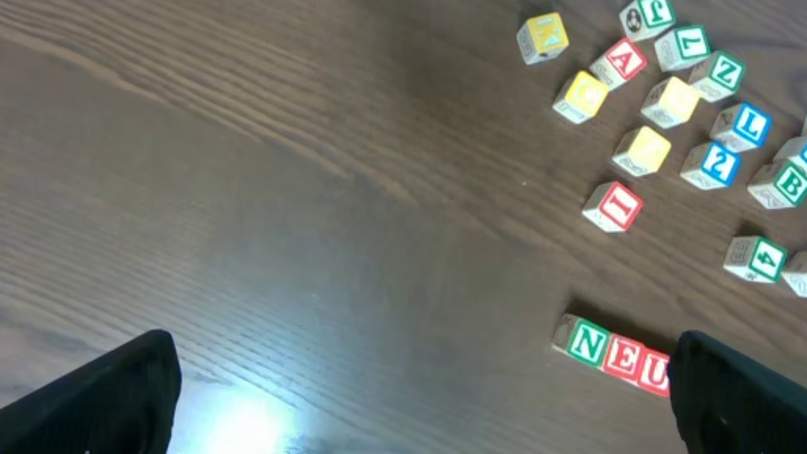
Is the breadth of the yellow cube located at (644, 146) smaller than 2cm?
nope
How far is the yellow cube located at (644, 146) from me, looking through this camera, in cm?
42.5cm
